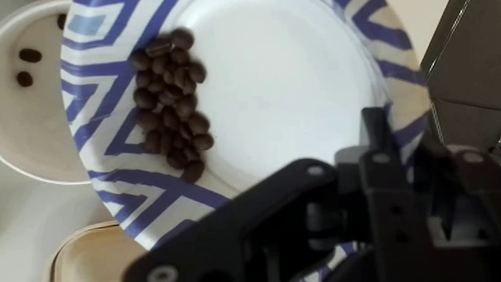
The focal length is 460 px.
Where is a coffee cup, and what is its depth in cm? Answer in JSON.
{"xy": [20, 115], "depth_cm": 25.5}
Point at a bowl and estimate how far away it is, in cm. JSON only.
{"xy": [279, 77], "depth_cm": 20.3}
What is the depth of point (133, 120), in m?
0.215
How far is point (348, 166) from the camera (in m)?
0.135
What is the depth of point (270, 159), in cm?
21.7
